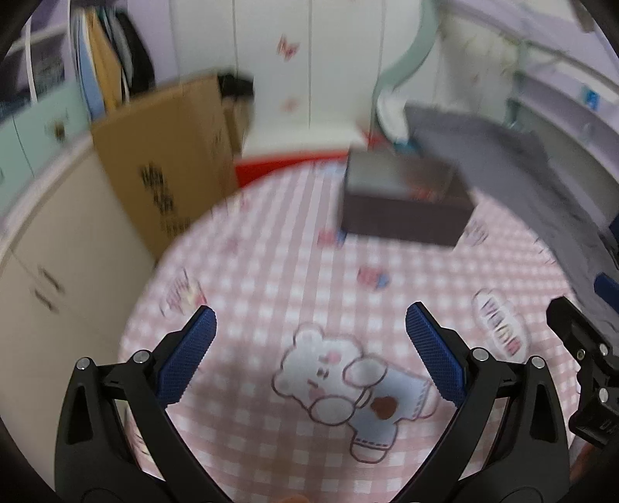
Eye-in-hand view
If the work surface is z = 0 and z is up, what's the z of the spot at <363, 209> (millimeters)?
43 millimetres.
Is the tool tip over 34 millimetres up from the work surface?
Yes.
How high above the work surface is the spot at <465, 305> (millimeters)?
0 millimetres.
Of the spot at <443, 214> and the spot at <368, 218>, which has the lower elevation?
The spot at <368, 218>.
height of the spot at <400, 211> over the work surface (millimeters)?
46 millimetres.
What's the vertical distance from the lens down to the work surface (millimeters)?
195 millimetres.
